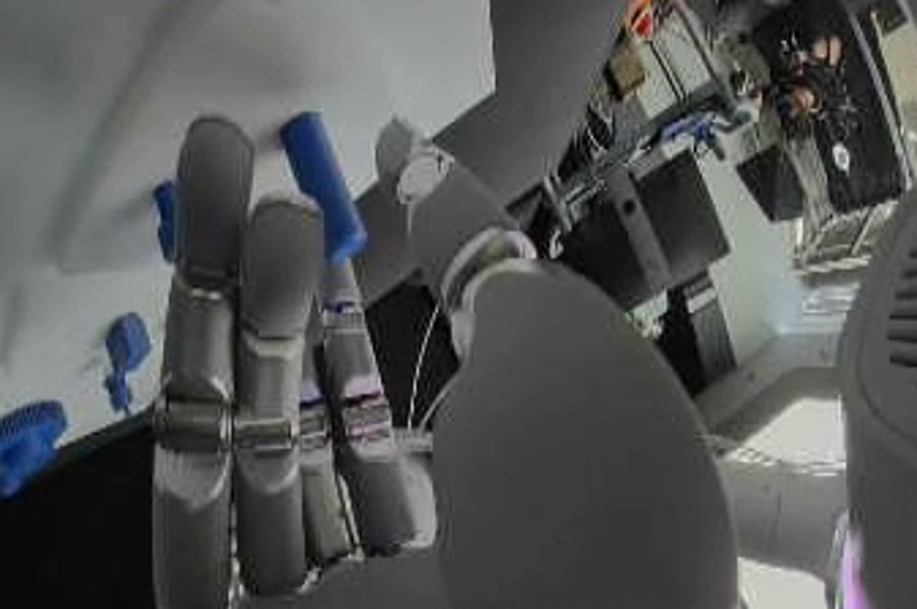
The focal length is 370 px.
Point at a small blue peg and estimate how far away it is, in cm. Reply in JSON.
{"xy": [319, 180], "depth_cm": 11.6}
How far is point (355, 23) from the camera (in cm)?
9.8
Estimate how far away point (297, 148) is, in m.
0.116
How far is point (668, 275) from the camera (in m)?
1.029
